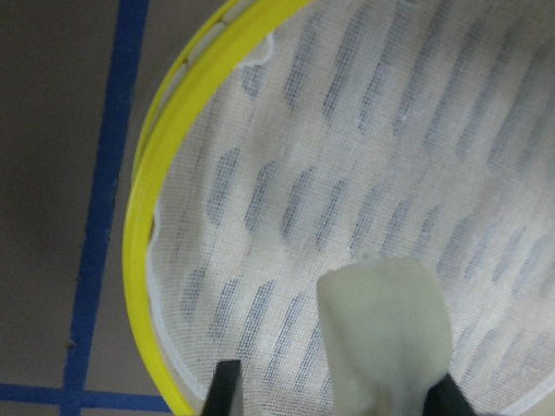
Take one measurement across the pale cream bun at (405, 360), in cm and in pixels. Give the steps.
Physical size ≈ 3.6 cm
Edges: (330, 373), (450, 354)
Size in the image = √((450 - 330)² + (373 - 354)²) = 121 px
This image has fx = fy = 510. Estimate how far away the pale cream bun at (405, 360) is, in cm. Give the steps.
Distance = focal length × physical size / size in the image = 510 × 3.6 / 121 = 15.2 cm
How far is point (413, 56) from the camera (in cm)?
18.2
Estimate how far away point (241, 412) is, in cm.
15.2
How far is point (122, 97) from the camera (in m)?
0.190
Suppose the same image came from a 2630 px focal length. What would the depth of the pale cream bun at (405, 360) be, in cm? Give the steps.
Distance = focal length × physical size / size in the image = 2630 × 3.6 / 121 = 78.2 cm
